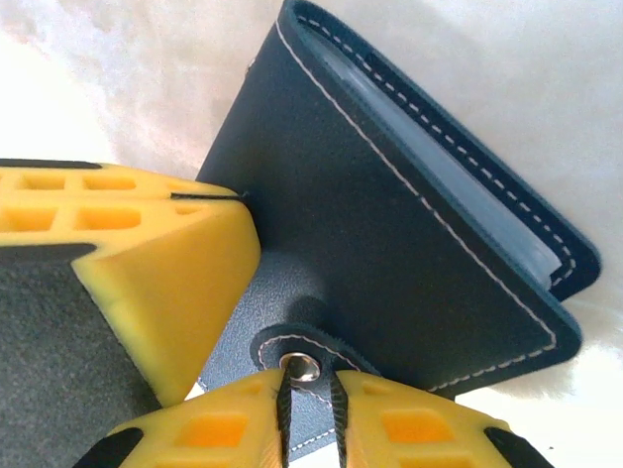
### How far is it from the card holder located at <411, 225> over to the point at <257, 302> in meters? Tell me briefly.
Somewhere around 0.047 metres.

### So how far away from us is the point at <257, 302> in this picture in meters? Tell me briefly.
Depth: 0.097 metres.

### Let me know the depth of the card holder located at <411, 225>. (Unit: meters) Tell me briefly.
Looks like 0.065 metres.

